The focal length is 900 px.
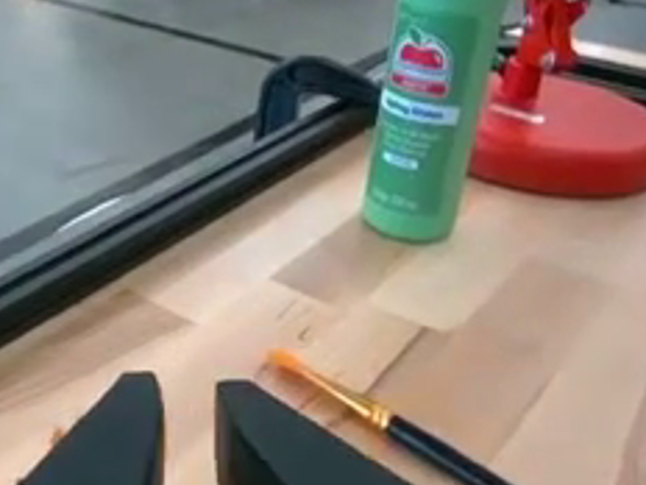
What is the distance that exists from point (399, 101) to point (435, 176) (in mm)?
43

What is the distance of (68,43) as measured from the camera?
3211mm

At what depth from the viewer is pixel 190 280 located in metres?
0.430

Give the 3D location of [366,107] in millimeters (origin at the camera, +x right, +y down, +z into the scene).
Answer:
(25, -88, 613)

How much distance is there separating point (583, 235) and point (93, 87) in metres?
2.554

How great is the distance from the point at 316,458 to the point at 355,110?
538mm

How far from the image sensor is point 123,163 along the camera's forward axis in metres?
2.432

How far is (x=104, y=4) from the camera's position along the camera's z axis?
143.46 inches

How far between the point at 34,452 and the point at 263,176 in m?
0.254

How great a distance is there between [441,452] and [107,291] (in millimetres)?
165

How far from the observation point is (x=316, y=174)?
0.553m

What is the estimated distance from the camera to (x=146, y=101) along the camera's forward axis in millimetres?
2826

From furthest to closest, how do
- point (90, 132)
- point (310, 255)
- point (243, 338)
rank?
1. point (90, 132)
2. point (310, 255)
3. point (243, 338)

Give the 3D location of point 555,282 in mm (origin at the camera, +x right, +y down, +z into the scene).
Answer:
(108, 20, 476)

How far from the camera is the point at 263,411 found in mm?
96

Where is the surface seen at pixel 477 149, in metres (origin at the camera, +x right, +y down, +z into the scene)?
(0.086, -0.055, 0.569)

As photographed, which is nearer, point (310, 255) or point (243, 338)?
point (243, 338)

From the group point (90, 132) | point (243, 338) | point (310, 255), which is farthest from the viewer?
point (90, 132)

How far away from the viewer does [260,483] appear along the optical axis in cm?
8.6

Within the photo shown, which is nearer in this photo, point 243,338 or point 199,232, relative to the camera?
point 243,338

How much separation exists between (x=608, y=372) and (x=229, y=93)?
104.18 inches

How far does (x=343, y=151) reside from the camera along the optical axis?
588 mm
